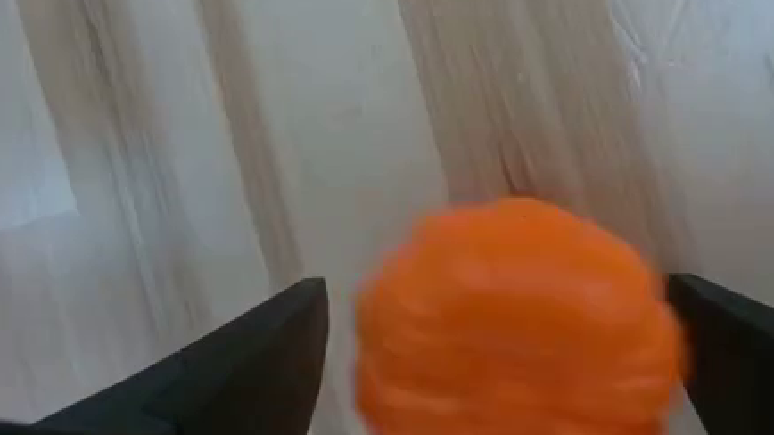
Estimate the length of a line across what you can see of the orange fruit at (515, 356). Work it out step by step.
Actual size ≈ 5.0 cm
Opposite edges: (357, 356), (685, 356)
Size in pixels = 685 - 357 = 328 px
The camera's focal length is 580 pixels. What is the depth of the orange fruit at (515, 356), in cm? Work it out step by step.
Depth = focal length · actual size / size in pixels = 580 · 5.0 / 328 = 8.8 cm
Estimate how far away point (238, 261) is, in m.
0.128
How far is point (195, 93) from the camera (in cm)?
12.6
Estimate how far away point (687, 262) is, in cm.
10.9
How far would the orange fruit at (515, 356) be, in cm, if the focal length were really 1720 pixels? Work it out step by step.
Depth = focal length · actual size / size in pixels = 1720 · 5.0 / 328 = 26.2 cm
